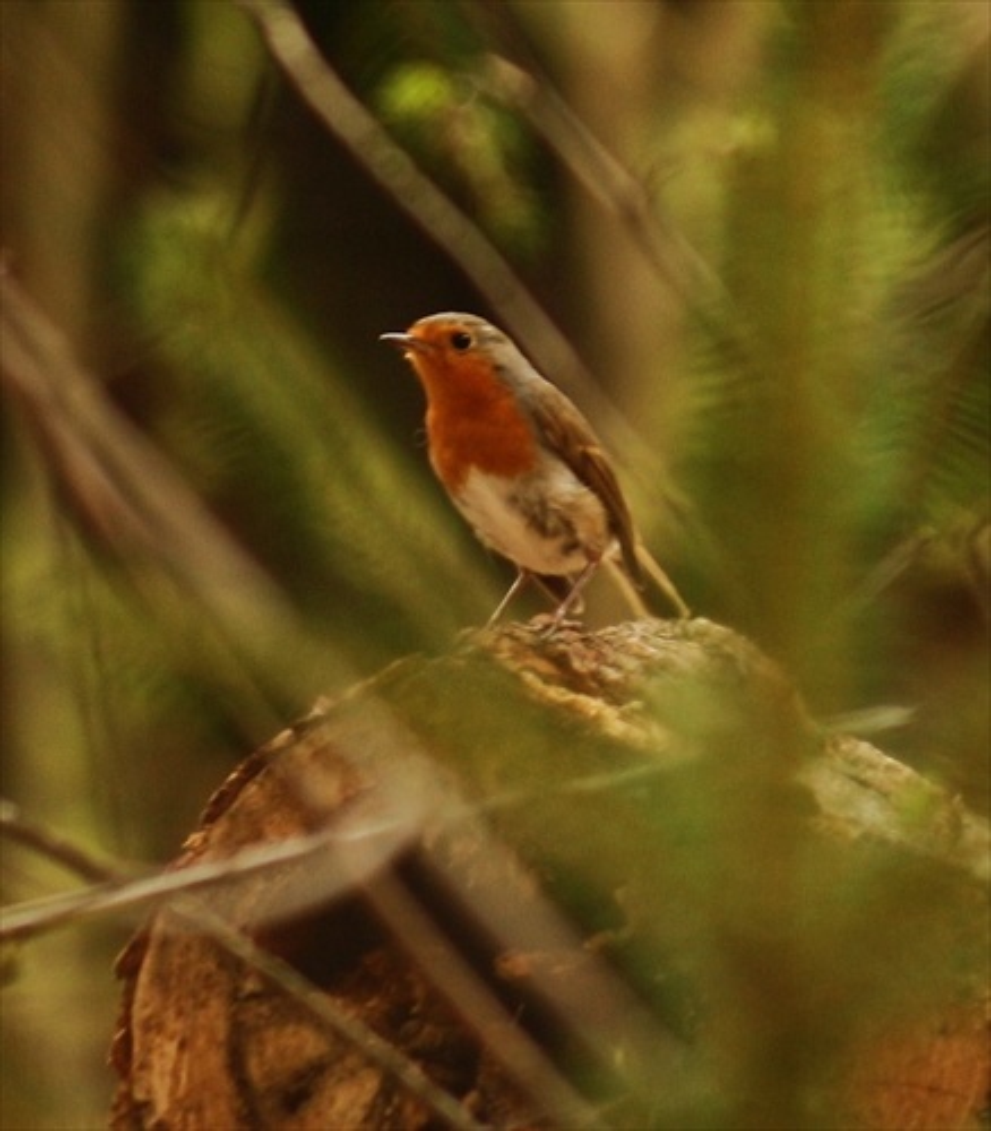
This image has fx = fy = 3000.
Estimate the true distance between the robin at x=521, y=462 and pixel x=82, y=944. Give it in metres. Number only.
0.361
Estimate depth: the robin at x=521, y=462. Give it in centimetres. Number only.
98.5
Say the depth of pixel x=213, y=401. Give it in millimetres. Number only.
689
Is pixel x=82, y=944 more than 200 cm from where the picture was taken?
no
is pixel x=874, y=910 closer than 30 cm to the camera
no
